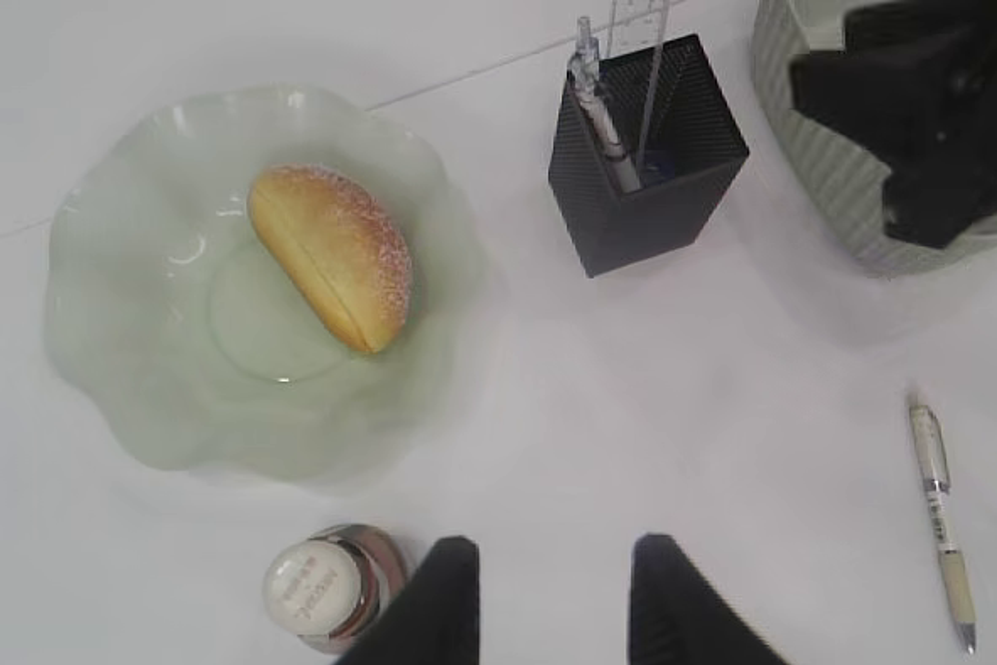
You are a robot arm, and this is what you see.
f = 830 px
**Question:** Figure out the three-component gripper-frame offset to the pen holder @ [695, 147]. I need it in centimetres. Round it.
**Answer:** right: 8, up: 3 and forward: 37

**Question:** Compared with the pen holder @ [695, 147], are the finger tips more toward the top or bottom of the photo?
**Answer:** bottom

